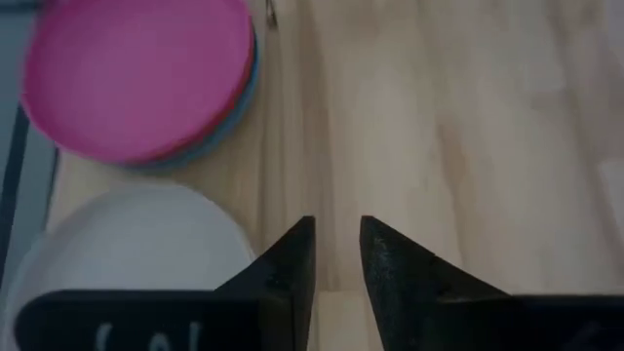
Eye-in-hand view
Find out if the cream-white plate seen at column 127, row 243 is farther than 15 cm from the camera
Yes
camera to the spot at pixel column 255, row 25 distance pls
Estimated at 35.0 cm.
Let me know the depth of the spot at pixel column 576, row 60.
About 31.5 cm from the camera.
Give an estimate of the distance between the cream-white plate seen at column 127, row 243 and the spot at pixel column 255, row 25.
Just about 25.7 cm.
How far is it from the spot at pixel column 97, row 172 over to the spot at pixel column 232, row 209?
14.7 cm
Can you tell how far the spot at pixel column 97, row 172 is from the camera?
31.6 cm, roughly.
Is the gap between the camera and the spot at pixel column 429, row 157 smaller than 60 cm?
Yes
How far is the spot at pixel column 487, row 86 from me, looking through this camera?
It's 31.5 cm away.
